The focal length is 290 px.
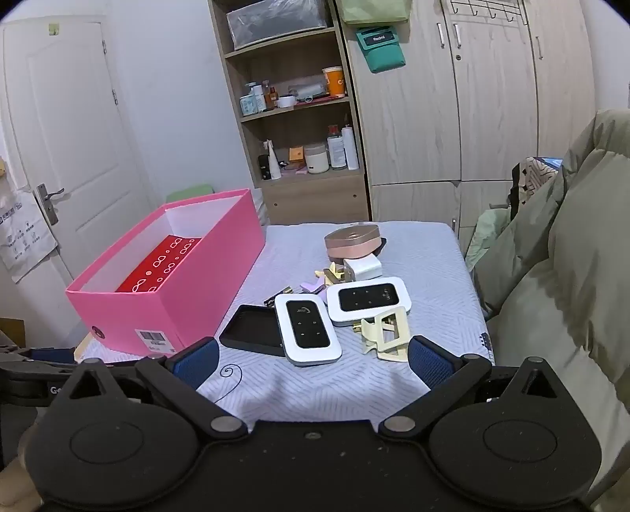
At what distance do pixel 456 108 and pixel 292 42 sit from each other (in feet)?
2.329

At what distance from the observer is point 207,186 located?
1.629 meters

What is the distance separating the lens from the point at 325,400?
0.835 feet

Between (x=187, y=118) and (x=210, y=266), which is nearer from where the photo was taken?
(x=210, y=266)

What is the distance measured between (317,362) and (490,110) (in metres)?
1.136

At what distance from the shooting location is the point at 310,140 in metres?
1.358

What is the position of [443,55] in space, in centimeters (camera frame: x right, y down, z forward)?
(47.6, -79.4, 77.1)

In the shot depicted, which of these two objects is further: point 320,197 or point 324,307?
point 320,197

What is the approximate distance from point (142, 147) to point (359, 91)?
1385 mm

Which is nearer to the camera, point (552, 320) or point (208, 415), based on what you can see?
point (208, 415)

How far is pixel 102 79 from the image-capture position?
1092mm

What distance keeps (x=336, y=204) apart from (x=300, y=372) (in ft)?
3.398

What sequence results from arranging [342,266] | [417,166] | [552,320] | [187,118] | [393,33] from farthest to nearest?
[187,118] > [417,166] > [393,33] > [342,266] > [552,320]

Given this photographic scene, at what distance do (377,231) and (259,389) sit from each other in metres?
0.266

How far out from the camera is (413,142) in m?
0.998

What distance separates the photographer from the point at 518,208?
0.727 m

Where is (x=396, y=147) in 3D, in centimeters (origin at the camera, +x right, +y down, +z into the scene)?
(32.1, -48.3, 102.4)

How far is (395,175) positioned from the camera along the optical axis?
1.091 meters

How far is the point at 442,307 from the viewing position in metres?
0.325

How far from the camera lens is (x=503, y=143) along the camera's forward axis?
91.1cm

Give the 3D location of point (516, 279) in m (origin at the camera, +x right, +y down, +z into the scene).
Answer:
(0.386, 0.011, 0.462)

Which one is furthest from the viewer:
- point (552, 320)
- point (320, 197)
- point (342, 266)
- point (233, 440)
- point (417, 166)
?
point (320, 197)

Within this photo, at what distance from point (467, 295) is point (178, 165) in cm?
175.5
